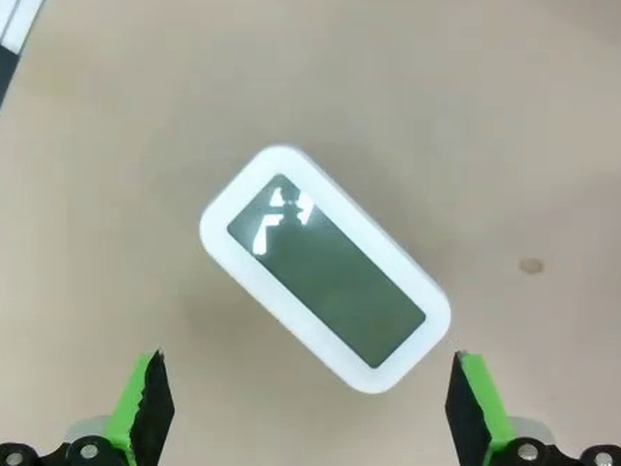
Nearer to camera: point (532,276), or point (404,325)? In the comparison between point (532,276) and point (404,325), the closer to the camera is point (404,325).
In the actual world, point (532,276) is how far from the clock located at (324,268), in inches? The clock located at (324,268) lies at a distance from point (532,276) of about 4.6 inches.
How far is the clock located at (324,268) from me, looking through this camera, in inches? Along the camera's viewing axis, the clock located at (324,268) is 8.4 inches out.
How far back from the lens is point (552,49), in inches? The picture puts point (552,49) at a depth of 9.4 inches.
depth of point (424,44)
Use inches. Along the camera's viewing axis, point (424,44) is 9.5 inches out.
